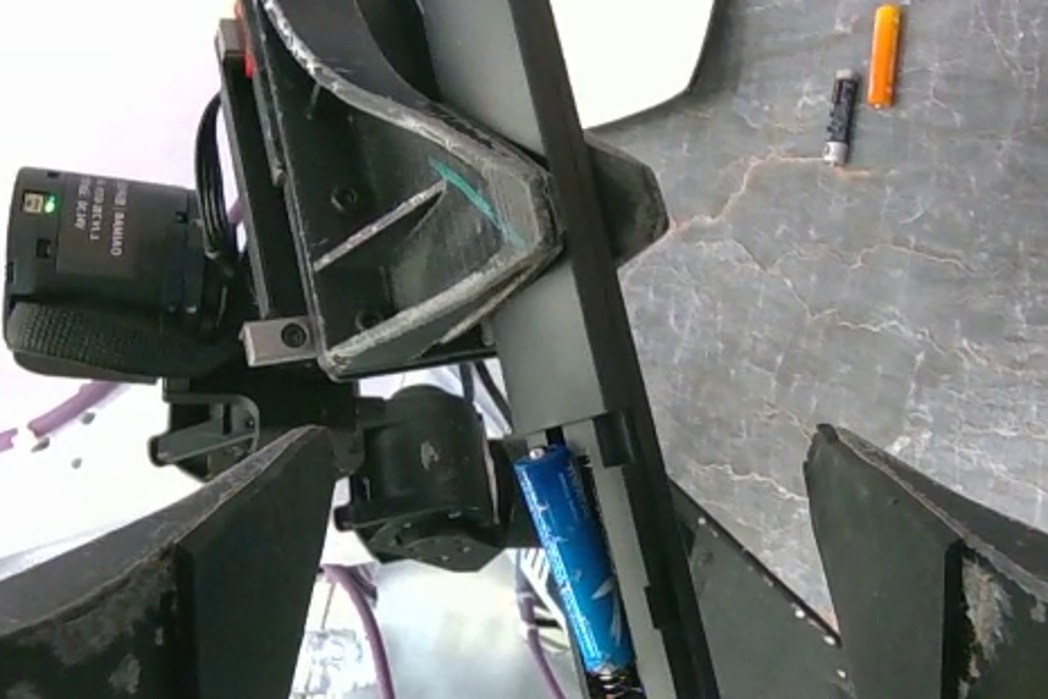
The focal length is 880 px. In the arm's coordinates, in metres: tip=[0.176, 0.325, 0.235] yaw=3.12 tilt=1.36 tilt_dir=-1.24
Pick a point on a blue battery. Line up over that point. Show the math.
Blue battery: at (578, 553)
Going straight down, the gripper lands at: (608, 451)
Gap right in the picture ≈ -0.014 m
Gap up in the picture ≈ -0.017 m
Picture right, in the arm's axes = (cos(yaw), sin(yaw)) = (cos(3.12), sin(3.12)) = (-1.000, 0.022)
Picture up, in the arm's axes = (-sin(yaw), cos(yaw)) = (-0.022, -1.000)
Move = gap right × picture right + gap up × picture up = -0.014 × (-1.000, 0.022) + (-0.017) × (-0.022, -1.000) = (0.014, 0.017) m
New position = tip + move = (0.176, 0.325) + (0.014, 0.017) = (0.190, 0.342) m
Length of the move = √(0.014² + 0.017²) = 0.022 m
Lined up to begin with (within 0.02 m)? 0.022 ≥ 0.02, so no
